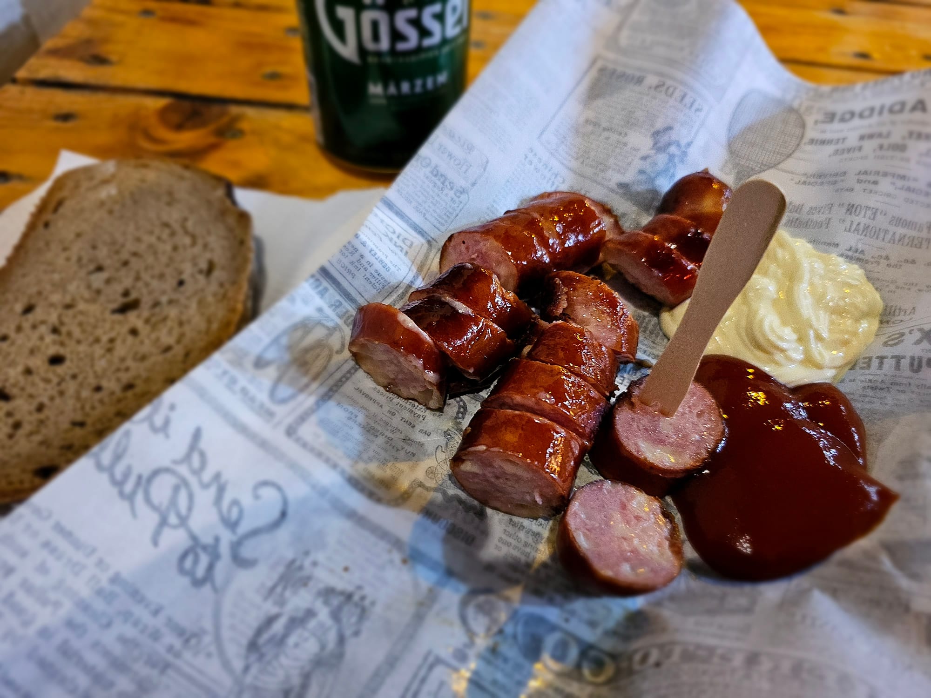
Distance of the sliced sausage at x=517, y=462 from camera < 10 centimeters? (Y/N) N.
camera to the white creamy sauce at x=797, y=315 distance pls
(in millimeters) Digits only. 220
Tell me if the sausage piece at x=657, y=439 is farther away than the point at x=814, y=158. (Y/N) N.
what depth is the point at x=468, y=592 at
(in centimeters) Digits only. 17.9
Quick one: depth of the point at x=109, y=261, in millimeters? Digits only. 275
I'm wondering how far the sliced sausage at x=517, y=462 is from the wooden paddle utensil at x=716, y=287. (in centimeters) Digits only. 6.0
